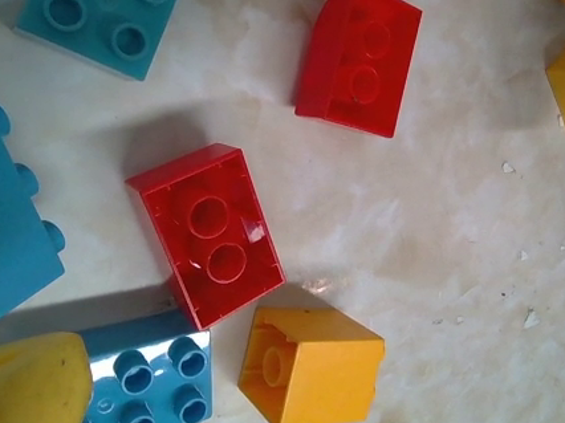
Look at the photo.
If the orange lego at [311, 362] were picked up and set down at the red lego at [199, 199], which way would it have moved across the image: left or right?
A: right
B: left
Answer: B
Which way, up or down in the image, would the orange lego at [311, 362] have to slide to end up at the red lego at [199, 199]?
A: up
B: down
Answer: A
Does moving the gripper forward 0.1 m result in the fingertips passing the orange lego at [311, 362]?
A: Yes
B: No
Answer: A
